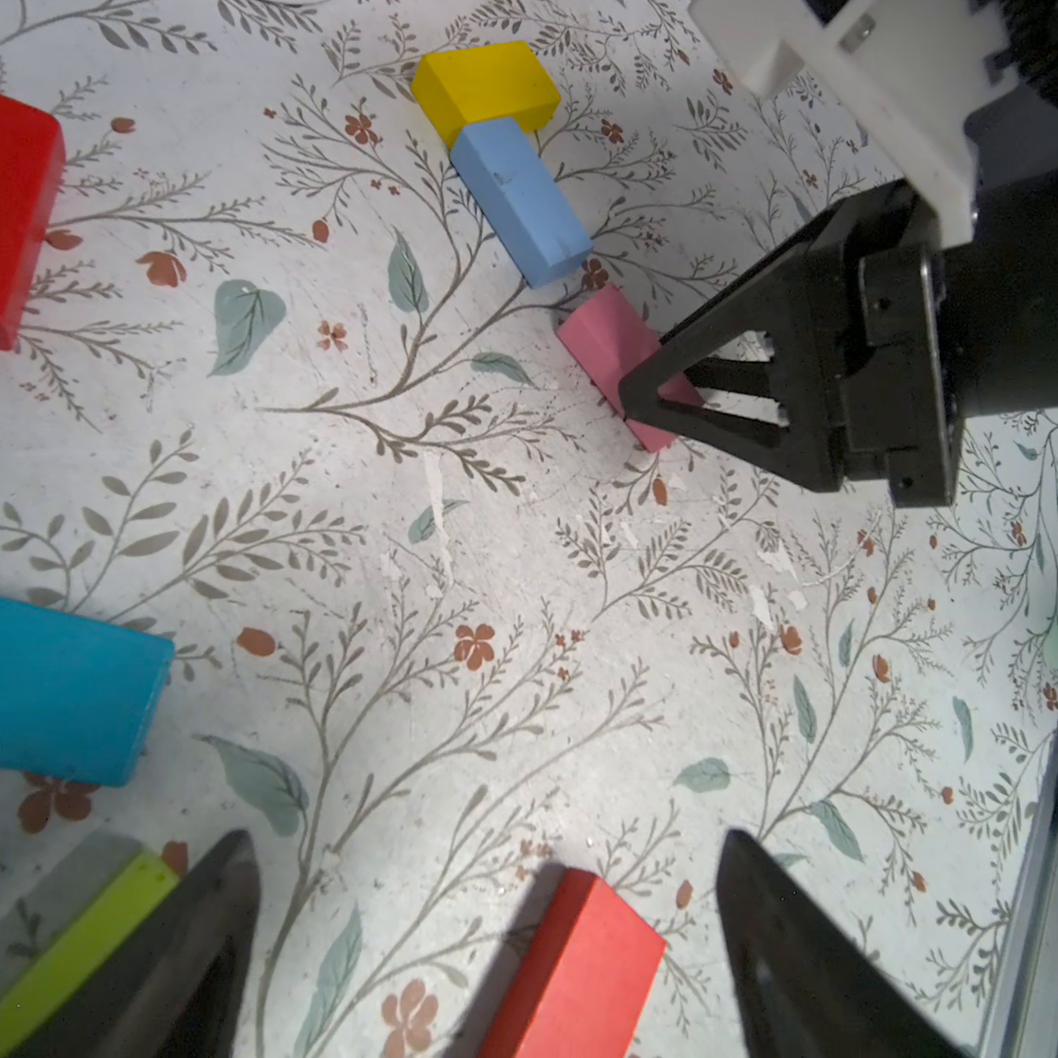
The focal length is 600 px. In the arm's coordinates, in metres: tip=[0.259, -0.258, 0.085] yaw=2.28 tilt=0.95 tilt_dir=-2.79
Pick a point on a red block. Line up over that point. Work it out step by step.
Red block: pixel (577, 970)
Going straight down, the gripper lands at: (364, 836)
Offset right in the image ≈ 0.054 m
Offset up in the image ≈ -0.031 m
Image right, in the arm's axes = (cos(yaw), sin(yaw)) = (cos(2.28), sin(2.28)) = (-0.651, 0.759)
Image up, in the arm's axes = (-sin(yaw), cos(yaw)) = (-0.759, -0.651)
Move = offset right × image right + offset up × image up = 0.054 × (-0.651, 0.759) + (-0.031) × (-0.759, -0.651) = (-0.012, 0.061) m
Target = tip + move = (0.259, -0.258) + (-0.012, 0.061) = (0.247, -0.197) m
Distance to move = √((-0.012)² + 0.061²) = 0.062 m
Lined up before the move (within 0.02 m)? 0.062 ≥ 0.02, so no
